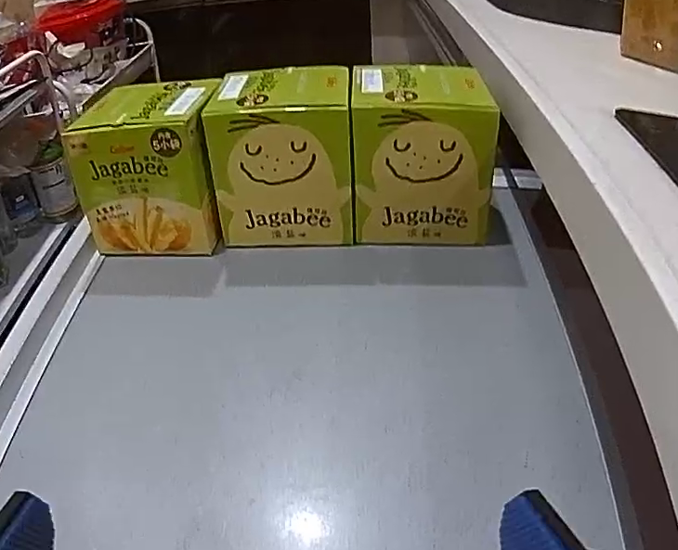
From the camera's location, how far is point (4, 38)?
0.764 m

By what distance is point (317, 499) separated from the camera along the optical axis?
0.270 m

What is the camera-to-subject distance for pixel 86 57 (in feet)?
3.130

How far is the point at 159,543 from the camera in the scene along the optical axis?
249mm

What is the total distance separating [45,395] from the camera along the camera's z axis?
33.0cm

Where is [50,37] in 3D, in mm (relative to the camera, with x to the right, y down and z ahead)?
(-552, -492, 965)

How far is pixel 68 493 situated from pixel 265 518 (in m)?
0.112

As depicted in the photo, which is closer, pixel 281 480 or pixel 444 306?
pixel 281 480

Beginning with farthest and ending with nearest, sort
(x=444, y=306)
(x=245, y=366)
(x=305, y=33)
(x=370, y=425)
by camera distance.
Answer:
(x=305, y=33), (x=444, y=306), (x=245, y=366), (x=370, y=425)

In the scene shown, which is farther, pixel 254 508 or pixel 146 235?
pixel 146 235

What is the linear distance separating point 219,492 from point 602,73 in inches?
17.67

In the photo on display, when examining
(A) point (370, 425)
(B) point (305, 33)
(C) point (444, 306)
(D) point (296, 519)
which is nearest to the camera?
(D) point (296, 519)

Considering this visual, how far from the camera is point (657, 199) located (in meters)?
0.263

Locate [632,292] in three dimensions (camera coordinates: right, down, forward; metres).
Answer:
(0.128, 0.004, 0.227)

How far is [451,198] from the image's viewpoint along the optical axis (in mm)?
415

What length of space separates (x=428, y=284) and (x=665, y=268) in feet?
0.671

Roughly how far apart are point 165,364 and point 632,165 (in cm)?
30.9

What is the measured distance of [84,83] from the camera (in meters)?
0.956

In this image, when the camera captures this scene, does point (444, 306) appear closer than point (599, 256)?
No

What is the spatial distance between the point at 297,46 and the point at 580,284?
1.149m

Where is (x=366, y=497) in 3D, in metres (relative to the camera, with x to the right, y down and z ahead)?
(0.015, 0.110, 0.270)

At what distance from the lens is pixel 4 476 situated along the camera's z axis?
0.278 meters

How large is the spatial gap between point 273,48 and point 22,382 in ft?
3.976
